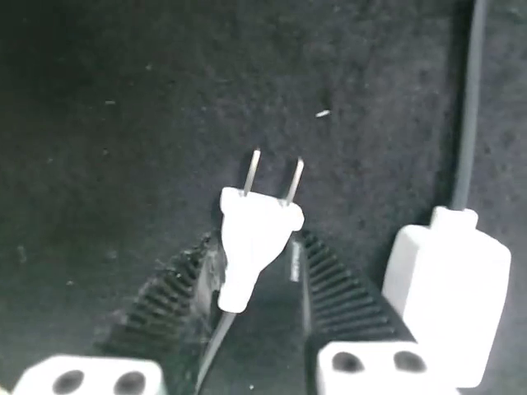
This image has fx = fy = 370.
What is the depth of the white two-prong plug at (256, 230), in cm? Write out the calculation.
True size ≈ 2.1 cm
Opposite edges: (222, 230), (292, 232)
Size in pixels = √((292 - 222)² + (232 - 230)²) = 70 px
Distance = focal length · true size / size in pixels = 370 · 2.1 / 70 = 11.1 cm
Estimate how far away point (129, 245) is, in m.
0.116
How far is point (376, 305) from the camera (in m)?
0.091
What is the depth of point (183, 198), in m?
0.112
